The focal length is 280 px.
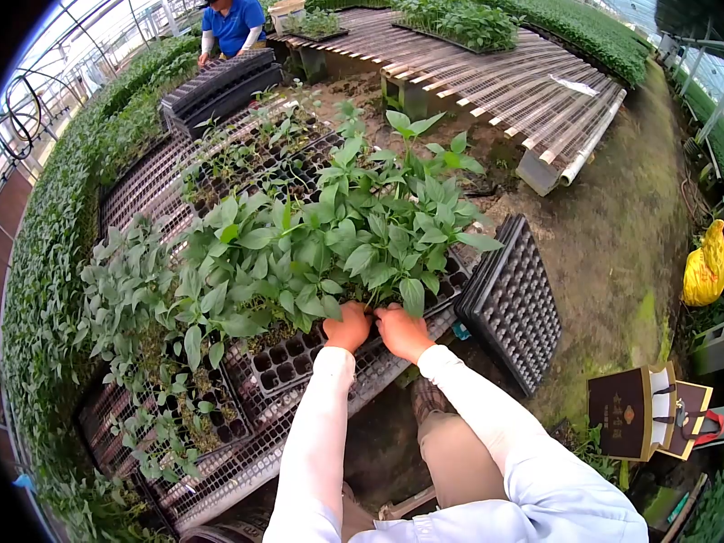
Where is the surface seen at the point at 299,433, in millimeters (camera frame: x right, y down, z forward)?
(-90, 218, 328)

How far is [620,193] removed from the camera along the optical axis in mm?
1137

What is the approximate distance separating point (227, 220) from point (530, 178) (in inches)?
49.76

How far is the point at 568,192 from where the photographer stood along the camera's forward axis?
3.655 ft

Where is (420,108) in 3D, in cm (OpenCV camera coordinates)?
(32.2, -96.2, 140.9)

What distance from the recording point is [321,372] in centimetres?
41.1

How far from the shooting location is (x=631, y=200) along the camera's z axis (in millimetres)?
1108

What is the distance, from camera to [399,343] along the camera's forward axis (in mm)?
457

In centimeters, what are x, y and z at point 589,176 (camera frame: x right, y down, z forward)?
(131.9, -58.1, 116.2)

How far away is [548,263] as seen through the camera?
968 mm

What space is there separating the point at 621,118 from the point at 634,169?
1084mm

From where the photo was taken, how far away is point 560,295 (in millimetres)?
896

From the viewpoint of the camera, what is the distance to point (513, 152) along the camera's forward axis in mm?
1433

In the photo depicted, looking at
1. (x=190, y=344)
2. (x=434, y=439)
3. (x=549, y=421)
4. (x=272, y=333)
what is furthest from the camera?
(x=549, y=421)

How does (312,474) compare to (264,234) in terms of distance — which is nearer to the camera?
(312,474)

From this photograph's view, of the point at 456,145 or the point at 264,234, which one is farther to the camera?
the point at 456,145

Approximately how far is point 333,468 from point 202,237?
43.2cm

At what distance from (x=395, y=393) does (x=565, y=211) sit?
1.13 m

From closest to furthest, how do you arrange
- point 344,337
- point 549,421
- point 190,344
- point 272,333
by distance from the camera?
point 190,344, point 344,337, point 272,333, point 549,421

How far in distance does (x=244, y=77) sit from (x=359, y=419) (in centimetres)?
154.0

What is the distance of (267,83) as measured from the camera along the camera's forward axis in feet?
3.54

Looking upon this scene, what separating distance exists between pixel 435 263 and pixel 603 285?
1.04 meters

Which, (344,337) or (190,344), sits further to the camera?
(344,337)
